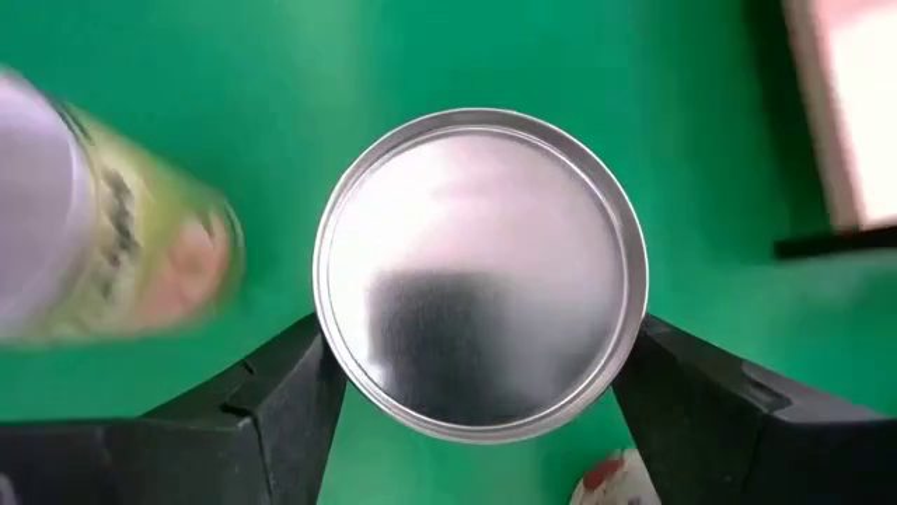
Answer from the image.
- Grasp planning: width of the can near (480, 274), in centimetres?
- 6.9 centimeters
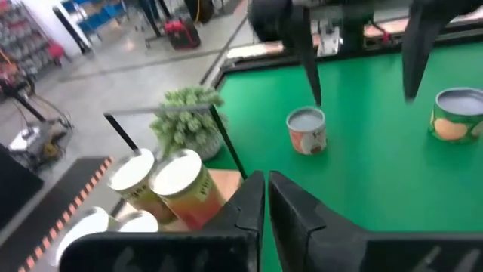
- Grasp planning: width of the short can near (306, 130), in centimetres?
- 5.9 centimeters
